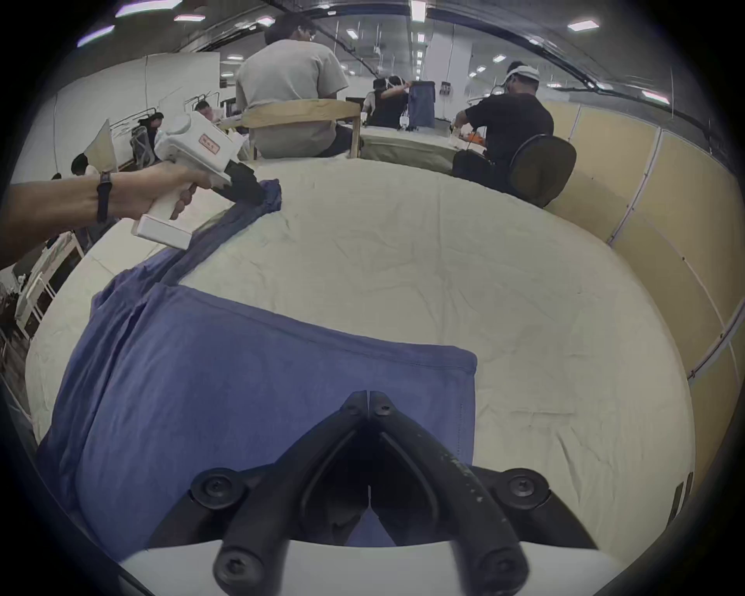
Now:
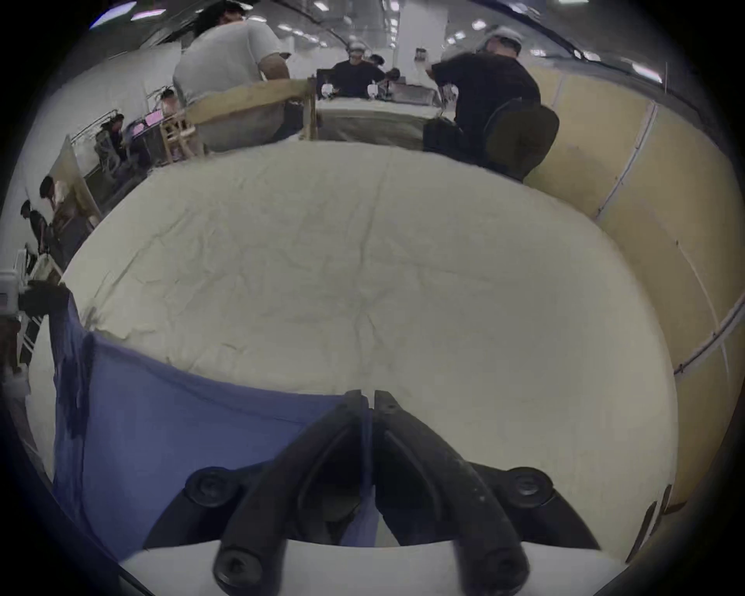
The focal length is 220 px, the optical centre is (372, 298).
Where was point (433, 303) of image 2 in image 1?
[499, 285]
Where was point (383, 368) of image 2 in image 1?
[474, 326]
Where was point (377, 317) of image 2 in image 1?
[461, 289]
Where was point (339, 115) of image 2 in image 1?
[377, 142]
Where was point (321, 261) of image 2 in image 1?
[406, 246]
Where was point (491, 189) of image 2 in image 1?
[523, 212]
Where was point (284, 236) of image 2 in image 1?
[366, 225]
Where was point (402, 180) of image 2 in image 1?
[453, 198]
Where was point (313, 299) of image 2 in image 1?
[406, 271]
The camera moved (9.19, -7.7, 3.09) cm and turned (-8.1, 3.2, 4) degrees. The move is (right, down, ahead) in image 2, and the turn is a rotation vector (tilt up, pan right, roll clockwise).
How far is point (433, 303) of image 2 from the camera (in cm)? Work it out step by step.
Match in image 1: (499, 285)
Lens distortion: too large to triangulate
Depth by eye ≈ 25.6 cm
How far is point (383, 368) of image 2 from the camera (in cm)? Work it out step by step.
Match in image 1: (474, 326)
Lens distortion: too large to triangulate
Depth by eye ≈ 20.7 cm
